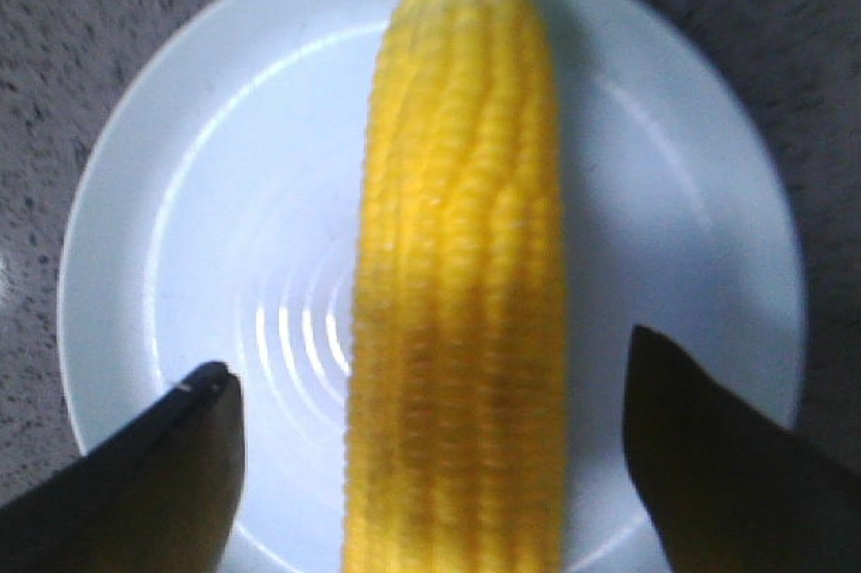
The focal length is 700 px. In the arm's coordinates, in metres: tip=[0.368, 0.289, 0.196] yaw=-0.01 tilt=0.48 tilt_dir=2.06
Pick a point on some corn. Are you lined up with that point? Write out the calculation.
Corn: pixel (455, 425)
Going straight down, the gripper lands at: (462, 390)
Offset right in the image ≈ -0.001 m
Offset up in the image ≈ -0.007 m
Image right, in the arm's axes = (cos(yaw), sin(yaw)) = (cos(-0.01), sin(-0.01)) = (1.000, -0.010)
Image up, in the arm's axes = (-sin(yaw), cos(yaw)) = (0.010, 1.000)
Move = offset right · image right + offset up · image up = -0.001 · (1.000, -0.010) + (-0.007) · (0.010, 1.000) = (-0.001, -0.007) m
Target = tip + move = (0.368, 0.289) + (-0.001, -0.007) = (0.367, 0.282) m
Length of the move = √((-0.001)² + (-0.007)²) = 0.007 m
Lined up (within 0.02 m)? 0.007 < 0.02, so yes
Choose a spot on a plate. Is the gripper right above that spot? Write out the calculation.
Plate: pixel (210, 246)
Going straight down, the gripper lands at: (462, 390)
Offset right in the image ≈ -0.080 m
Offset up in the image ≈ 0.029 m
Image right, in the arm's axes = (cos(yaw), sin(yaw)) = (cos(-0.01), sin(-0.01)) = (1.000, -0.010)
Image up, in the arm's axes = (-sin(yaw), cos(yaw)) = (0.010, 1.000)
Move = offset right · image right + offset up · image up = -0.080 · (1.000, -0.010) + 0.029 · (0.010, 1.000) = (-0.080, 0.030) m
Target = tip + move = (0.368, 0.289) + (-0.080, 0.030) = (0.288, 0.319) m
Length of the move = √((-0.080)² + 0.030²) = 0.085 m
Lined up (within 0.02 m)? 0.085 ≥ 0.02, so no
